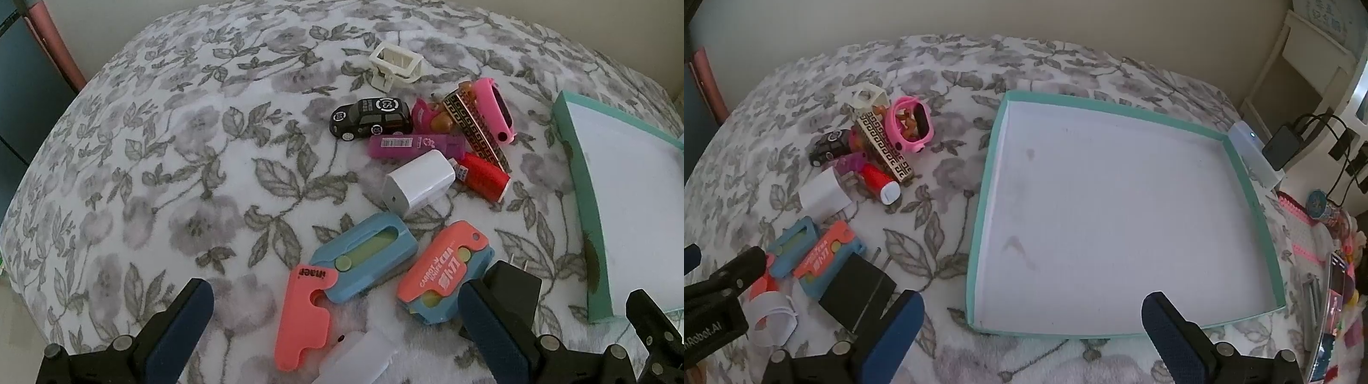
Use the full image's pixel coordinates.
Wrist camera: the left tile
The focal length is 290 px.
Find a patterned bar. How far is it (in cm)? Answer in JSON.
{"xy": [477, 124], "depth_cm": 19.9}
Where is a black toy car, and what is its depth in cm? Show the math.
Location: (372, 115)
Edge pixels: (329, 123), (409, 112)
Apparent size = √((409 - 329)² + (123 - 112)²) = 81 px
Real size ≈ 7.1 cm
Distance = focal length × real size / apparent size = 290 × 7.1 / 81 = 25.4 cm
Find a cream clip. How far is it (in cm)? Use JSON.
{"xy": [393, 64], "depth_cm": 28.6}
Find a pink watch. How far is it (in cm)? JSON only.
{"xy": [496, 110], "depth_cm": 19.8}
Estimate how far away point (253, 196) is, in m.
0.24
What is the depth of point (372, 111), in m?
0.23
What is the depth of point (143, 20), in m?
0.63
